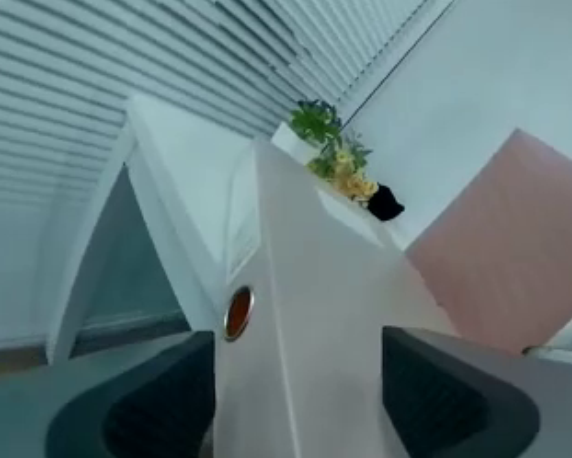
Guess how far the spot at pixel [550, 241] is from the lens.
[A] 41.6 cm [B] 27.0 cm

[B]

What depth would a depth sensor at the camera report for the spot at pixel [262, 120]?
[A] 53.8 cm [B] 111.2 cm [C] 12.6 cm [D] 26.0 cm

[A]

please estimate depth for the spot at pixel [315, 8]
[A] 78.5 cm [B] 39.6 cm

[B]

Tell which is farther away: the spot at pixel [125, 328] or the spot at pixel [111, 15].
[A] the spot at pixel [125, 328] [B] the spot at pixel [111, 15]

[A]

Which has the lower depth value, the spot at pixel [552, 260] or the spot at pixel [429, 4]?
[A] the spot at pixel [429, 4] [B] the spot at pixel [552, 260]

[B]

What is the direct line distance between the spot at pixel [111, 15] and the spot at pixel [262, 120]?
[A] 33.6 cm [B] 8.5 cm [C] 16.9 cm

[A]

